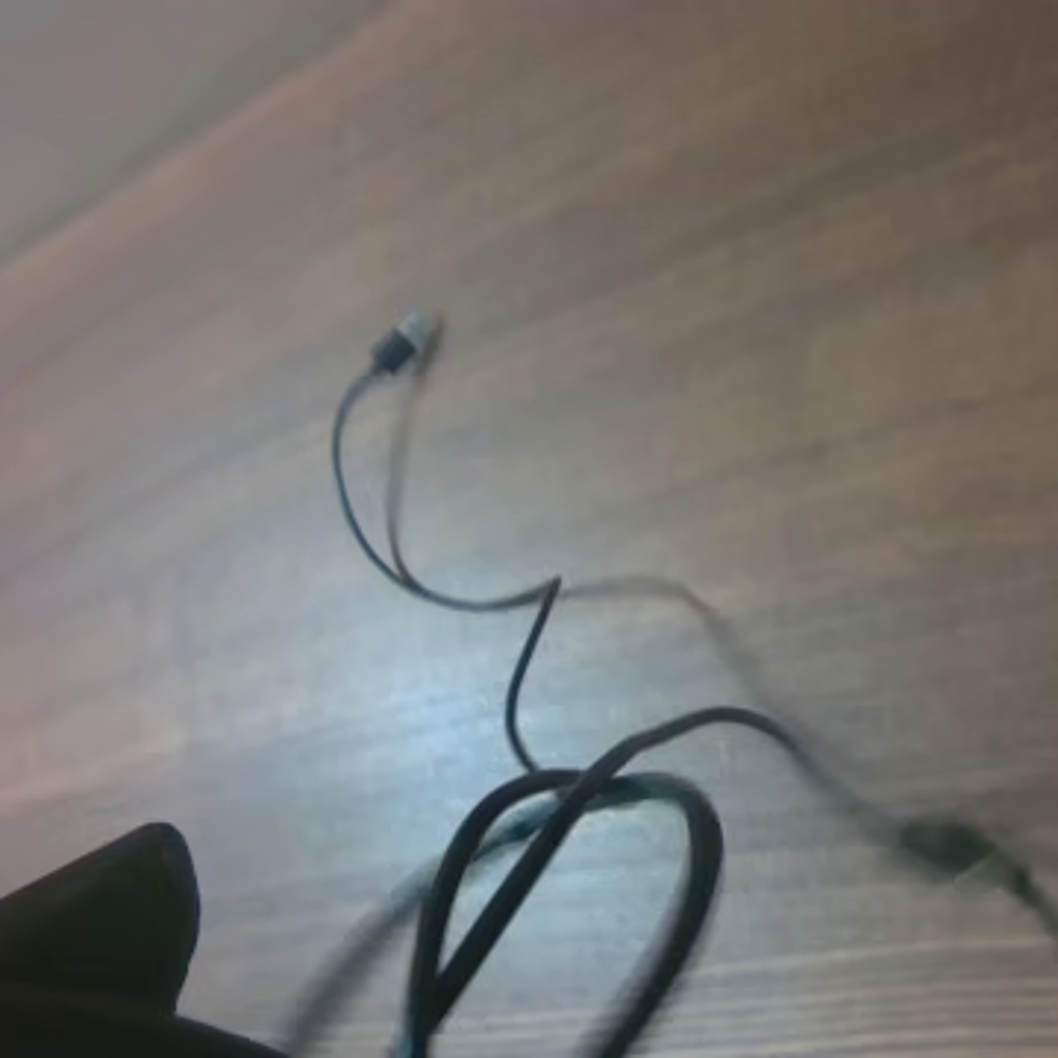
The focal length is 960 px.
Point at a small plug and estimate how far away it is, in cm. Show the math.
Pixel: (409, 339)
Opposite edges: (374, 371), (434, 319)
Apparent span = sqrt((434 - 374)^2 + (371 - 319)^2) = 79 px
Physical span ≈ 4.0 cm
Depth = focal length * physical span / apparent span = 960 * 4.0 / 79 = 48.6 cm
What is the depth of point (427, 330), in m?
0.458
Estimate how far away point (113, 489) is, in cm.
54.8
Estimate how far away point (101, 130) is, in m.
0.589
